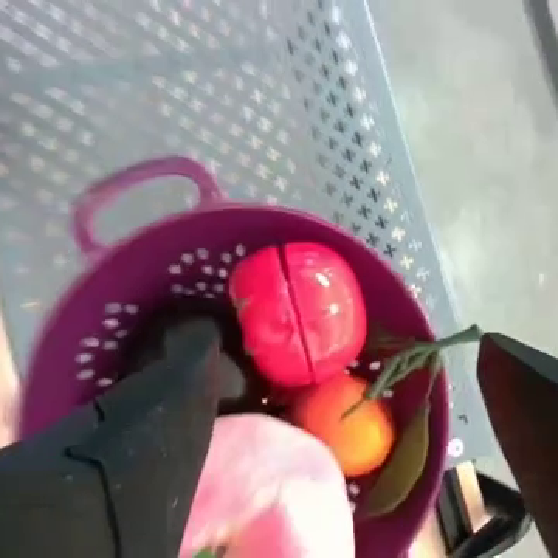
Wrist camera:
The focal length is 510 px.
1. Along the approach direction, how far must the gripper still advance to reach the purple bowl seen at (99, 335)?
66 millimetres.
2. Does the purple bowl seen at (99, 335) appear on the left or right relative to the tool tip?
Left.
